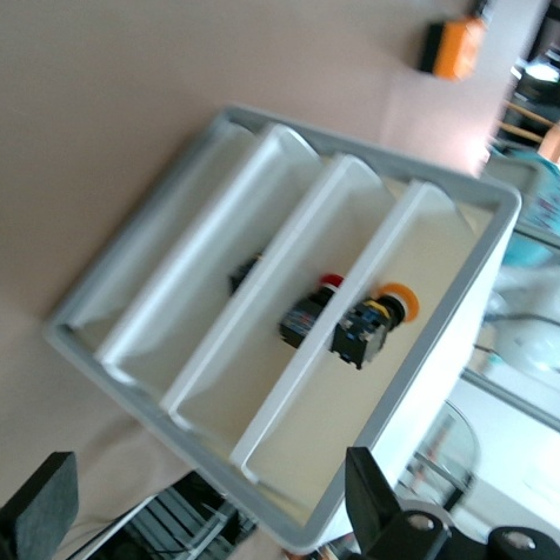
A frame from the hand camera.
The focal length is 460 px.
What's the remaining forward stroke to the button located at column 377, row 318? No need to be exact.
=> About 18 cm.
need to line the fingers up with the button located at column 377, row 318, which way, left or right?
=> Right, no doubt.
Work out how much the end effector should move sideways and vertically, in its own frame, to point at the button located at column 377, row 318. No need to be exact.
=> Move 11 cm to the right and 2 cm up.
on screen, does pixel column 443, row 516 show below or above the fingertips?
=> Pixel column 443, row 516 appears below the fingertips in the shot.
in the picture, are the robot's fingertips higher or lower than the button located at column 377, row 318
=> In the picture, the robot's fingertips appear lower than the button located at column 377, row 318.
